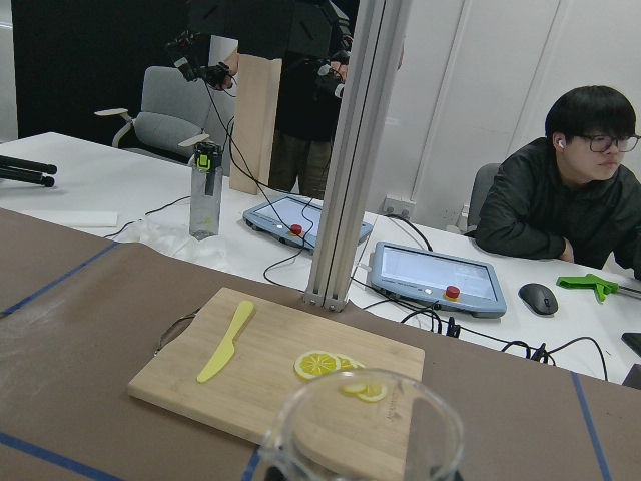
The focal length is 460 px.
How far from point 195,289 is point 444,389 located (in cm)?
41.1

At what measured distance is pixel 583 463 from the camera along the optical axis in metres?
0.56

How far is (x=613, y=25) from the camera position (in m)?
2.12

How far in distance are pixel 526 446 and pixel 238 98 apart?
1.11 metres

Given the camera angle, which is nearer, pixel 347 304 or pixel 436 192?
pixel 347 304

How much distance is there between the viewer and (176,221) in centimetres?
118.0

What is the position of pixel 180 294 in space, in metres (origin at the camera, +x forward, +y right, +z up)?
(0.736, -0.224, -0.088)

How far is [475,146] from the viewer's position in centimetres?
247.3

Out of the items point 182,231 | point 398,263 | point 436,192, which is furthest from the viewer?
point 436,192

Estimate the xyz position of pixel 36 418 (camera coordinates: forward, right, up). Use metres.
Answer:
(0.498, -0.308, -0.194)

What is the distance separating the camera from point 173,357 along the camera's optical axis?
1.925 feet

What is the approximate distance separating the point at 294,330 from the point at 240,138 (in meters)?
0.84

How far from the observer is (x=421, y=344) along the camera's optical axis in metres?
0.72

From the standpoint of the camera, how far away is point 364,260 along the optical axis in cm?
115.7

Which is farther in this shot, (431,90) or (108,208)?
(431,90)

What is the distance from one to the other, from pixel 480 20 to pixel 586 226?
53.78 inches

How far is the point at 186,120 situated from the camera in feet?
8.13

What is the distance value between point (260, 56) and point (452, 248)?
2.445 ft

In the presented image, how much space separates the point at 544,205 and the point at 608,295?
0.29 m

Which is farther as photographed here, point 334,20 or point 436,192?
point 436,192

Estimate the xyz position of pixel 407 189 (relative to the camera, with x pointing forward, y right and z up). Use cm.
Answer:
(264.9, 48.9, 28.0)

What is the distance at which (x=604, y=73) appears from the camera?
7.228ft

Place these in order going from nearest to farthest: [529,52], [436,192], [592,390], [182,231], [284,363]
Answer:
[284,363]
[592,390]
[182,231]
[529,52]
[436,192]
